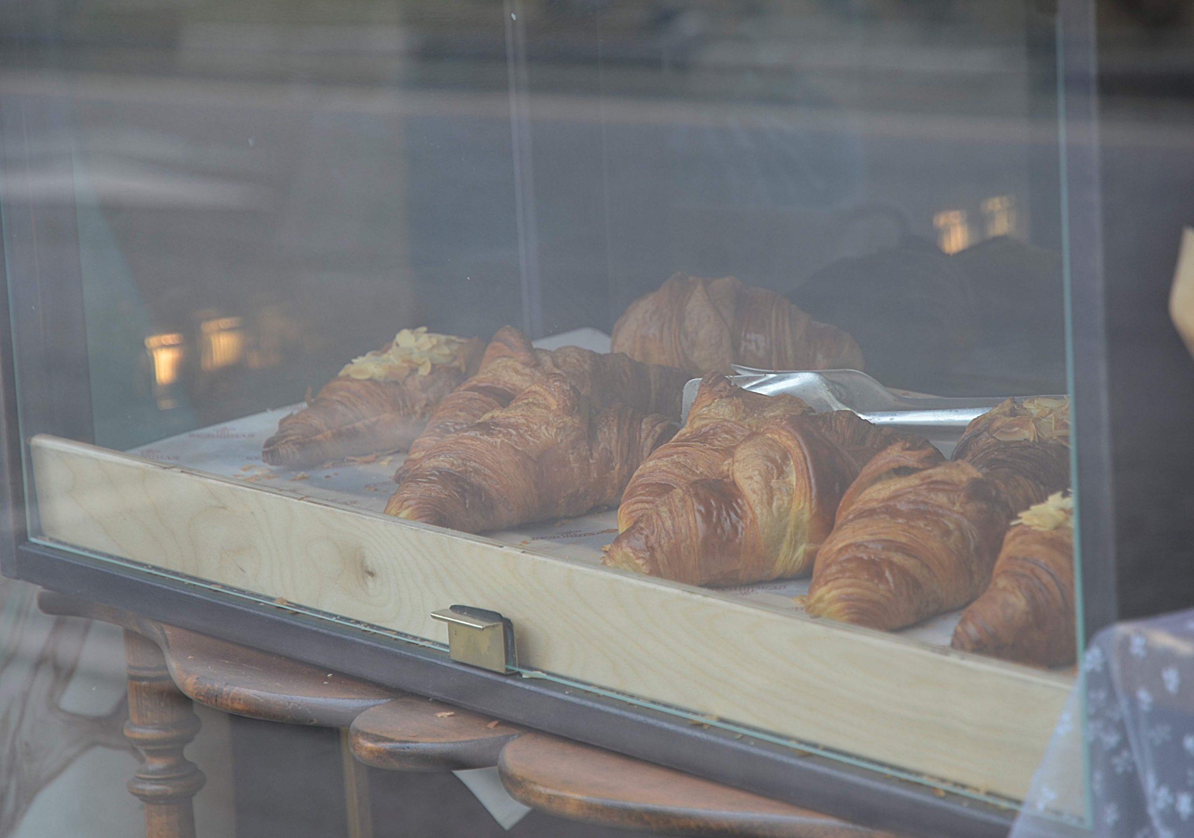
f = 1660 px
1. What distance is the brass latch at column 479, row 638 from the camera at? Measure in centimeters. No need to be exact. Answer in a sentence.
In this image, the depth of the brass latch at column 479, row 638 is roughly 83 centimeters.
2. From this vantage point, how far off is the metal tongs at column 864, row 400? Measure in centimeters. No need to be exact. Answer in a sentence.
The distance between the lens and the metal tongs at column 864, row 400 is 78 centimeters.
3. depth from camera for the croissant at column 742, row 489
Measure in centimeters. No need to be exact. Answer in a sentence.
From the viewpoint of this photo, the croissant at column 742, row 489 is 79 centimeters away.
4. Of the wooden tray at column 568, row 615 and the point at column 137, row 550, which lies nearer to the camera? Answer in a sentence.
Measured from the camera, the closer of the wooden tray at column 568, row 615 and the point at column 137, row 550 is the wooden tray at column 568, row 615.
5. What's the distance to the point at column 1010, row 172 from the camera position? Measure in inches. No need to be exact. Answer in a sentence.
The depth of the point at column 1010, row 172 is 28 inches.
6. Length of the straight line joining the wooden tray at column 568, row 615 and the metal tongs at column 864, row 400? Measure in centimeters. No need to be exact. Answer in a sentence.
The real-world distance between the wooden tray at column 568, row 615 and the metal tongs at column 864, row 400 is approximately 18 centimeters.
